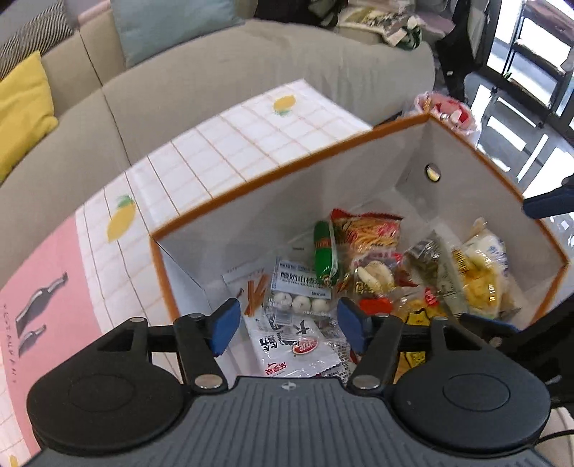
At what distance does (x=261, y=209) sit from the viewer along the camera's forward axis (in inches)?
8.83

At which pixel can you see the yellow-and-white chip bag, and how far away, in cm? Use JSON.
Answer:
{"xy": [477, 272], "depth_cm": 17.3}

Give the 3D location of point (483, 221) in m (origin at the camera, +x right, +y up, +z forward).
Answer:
(0.208, 0.021, 0.232)

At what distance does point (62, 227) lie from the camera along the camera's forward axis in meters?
0.345

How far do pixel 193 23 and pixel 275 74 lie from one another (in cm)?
50.7

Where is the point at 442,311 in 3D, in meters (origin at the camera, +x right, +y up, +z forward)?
(0.142, -0.065, 0.214)

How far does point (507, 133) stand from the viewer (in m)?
1.291

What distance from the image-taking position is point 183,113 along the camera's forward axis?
0.454m

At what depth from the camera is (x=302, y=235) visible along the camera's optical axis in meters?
0.291

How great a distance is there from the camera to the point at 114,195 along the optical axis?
362 millimetres

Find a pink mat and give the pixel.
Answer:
(39,287)

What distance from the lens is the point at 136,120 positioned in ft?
1.555

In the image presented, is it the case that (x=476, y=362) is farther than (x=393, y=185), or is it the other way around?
(x=393, y=185)

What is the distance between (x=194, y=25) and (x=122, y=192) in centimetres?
72.0

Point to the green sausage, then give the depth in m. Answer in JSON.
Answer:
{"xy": [325, 256], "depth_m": 0.238}

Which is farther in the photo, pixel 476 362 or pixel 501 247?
pixel 501 247

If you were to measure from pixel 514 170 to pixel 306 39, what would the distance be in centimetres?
150.4

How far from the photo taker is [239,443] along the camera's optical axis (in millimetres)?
41

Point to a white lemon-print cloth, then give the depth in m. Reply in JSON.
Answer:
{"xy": [222, 154], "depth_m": 0.379}

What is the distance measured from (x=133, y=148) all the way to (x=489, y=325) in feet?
1.889

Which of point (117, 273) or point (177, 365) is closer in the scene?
point (177, 365)

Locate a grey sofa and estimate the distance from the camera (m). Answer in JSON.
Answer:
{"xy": [179, 83], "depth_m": 0.513}
